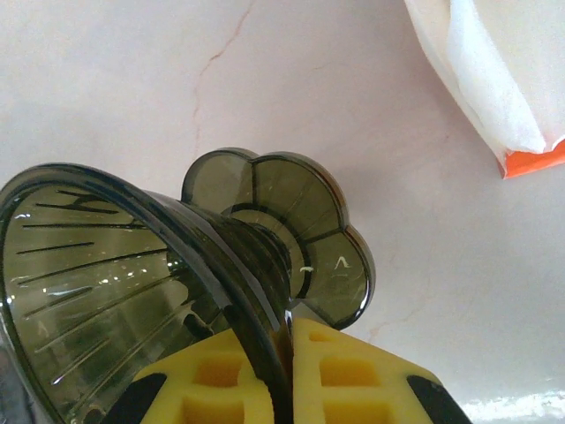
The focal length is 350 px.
1. Estimate depth: the spot at pixel (395, 252). Measure in cm. Number only.
19.7
2. What is the direct line distance between the spot at pixel (276, 97) and the spot at pixel (60, 324) in cm? Number only.
17.2
3. What's the depth to the spot at pixel (485, 253) in cm? Number only.
17.6
4. Give the 3D distance separating the spot at pixel (485, 253) and the spot at pixel (470, 355). Measure in cm. Number only.
5.5
5. the spot at pixel (276, 97) further from lens than the spot at pixel (470, 355)
Write 1 for yes and 0 for no.
1
6. Can you tell me which is farther away, the spot at pixel (60, 324) or the spot at pixel (383, 289)?
spot at pixel (383, 289)
7. How far does the camera sit from the spot at pixel (74, 343) in cm? Number only.
11.9
8. Give me the direct distance from the spot at pixel (74, 343) to the spot at pixel (383, 289). Measure in cm. Number only.
15.5
